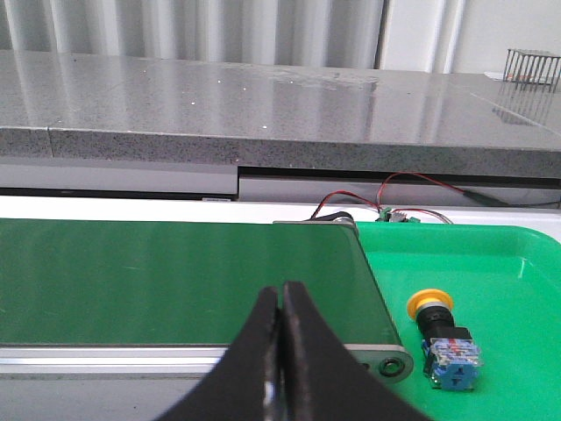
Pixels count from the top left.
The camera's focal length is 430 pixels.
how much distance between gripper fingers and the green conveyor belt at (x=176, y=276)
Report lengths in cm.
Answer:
21.4
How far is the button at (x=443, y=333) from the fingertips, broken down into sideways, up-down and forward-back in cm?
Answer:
right by 12.1 / down by 13.9 / forward by 17.5
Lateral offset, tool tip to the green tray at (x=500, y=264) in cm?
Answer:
right by 23.4
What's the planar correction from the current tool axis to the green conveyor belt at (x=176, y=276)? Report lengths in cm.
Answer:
left by 7.8 / down by 9.1
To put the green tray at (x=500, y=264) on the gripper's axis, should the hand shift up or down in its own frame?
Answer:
down
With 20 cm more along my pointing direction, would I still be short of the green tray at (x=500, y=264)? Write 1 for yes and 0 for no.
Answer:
1
